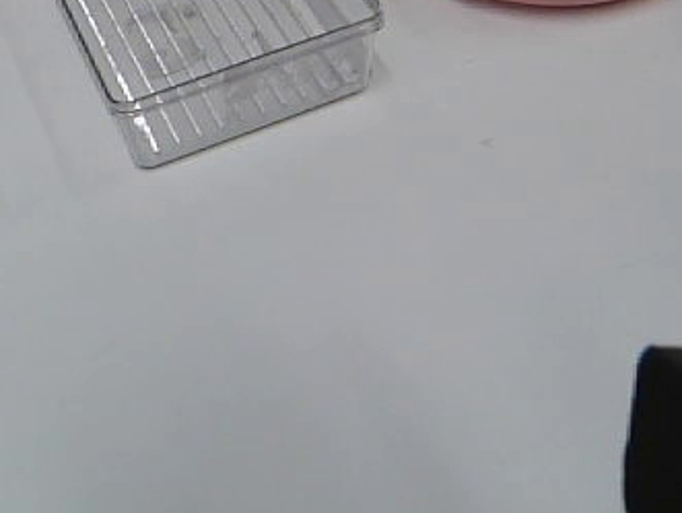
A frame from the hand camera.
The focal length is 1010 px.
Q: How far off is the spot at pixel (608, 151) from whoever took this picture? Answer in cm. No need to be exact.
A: 47
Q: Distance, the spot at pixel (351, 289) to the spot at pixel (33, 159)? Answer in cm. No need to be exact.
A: 16
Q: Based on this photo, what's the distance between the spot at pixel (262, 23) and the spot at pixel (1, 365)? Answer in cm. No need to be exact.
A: 22
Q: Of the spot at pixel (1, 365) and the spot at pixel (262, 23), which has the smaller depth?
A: spot at pixel (1, 365)
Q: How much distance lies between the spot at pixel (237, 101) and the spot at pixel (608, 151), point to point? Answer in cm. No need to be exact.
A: 17
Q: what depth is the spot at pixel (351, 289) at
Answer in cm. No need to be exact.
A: 43
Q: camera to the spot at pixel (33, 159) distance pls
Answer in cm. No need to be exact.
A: 47
